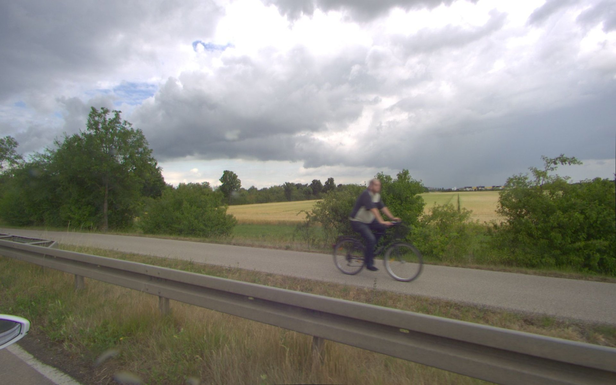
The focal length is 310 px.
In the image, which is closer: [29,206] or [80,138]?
[80,138]

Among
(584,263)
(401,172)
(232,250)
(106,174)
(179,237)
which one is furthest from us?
(106,174)

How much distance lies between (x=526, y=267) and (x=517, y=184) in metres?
2.53

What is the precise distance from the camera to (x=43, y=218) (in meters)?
19.7

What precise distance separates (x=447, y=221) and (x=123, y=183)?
708 inches

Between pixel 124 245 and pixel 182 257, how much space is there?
3.61 meters

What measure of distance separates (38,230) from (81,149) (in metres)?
4.63

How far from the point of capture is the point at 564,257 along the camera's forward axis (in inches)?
275

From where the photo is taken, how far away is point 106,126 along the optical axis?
599 inches

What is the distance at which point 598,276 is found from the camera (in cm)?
630

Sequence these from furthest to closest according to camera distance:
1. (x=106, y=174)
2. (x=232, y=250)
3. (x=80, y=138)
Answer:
(x=106, y=174)
(x=80, y=138)
(x=232, y=250)

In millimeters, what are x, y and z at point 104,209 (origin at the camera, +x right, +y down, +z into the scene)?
(-10789, 545, 16656)

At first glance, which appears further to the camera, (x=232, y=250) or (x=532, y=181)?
(x=232, y=250)

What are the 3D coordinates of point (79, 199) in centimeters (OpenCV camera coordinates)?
(-1276, 3, 1755)

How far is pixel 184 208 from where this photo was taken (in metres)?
13.7

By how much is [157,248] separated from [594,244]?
436 inches

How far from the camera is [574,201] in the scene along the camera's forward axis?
290 inches

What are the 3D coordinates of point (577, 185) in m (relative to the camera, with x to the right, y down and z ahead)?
(5.96, -0.27, 6.97)

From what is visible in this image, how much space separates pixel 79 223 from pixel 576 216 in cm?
2071

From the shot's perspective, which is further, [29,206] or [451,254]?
[29,206]

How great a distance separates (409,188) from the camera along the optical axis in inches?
364

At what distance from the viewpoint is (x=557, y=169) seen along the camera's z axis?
726 cm

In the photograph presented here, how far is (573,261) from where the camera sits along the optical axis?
667 centimetres
